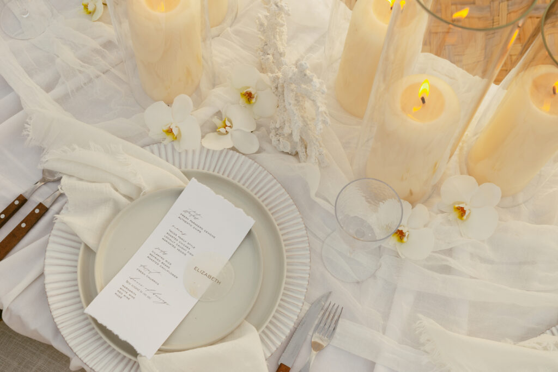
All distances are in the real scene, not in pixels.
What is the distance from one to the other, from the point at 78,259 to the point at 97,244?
3 centimetres

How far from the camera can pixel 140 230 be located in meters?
0.66

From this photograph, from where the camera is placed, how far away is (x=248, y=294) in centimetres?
63

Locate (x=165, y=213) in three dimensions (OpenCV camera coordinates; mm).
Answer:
(-169, 41, 671)

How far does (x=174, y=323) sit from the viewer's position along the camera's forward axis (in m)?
0.60

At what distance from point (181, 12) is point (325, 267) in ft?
1.49

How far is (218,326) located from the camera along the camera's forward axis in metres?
0.61

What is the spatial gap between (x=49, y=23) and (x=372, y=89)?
0.63 m

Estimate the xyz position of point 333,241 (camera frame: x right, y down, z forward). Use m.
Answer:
(0.09, 0.09, 0.73)

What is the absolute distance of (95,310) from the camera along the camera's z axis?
59cm

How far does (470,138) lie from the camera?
77 centimetres

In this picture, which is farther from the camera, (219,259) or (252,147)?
(252,147)

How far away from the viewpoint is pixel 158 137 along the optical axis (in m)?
0.75

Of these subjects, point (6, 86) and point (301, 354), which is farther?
point (6, 86)

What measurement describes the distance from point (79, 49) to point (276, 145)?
42cm

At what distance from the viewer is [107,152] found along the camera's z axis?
70cm

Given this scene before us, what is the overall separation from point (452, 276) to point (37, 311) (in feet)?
2.04

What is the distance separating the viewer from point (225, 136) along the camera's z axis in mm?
759

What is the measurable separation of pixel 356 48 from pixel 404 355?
1.54 ft

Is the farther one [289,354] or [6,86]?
[6,86]

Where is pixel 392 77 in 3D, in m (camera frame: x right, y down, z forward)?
(0.15, -0.15, 0.61)
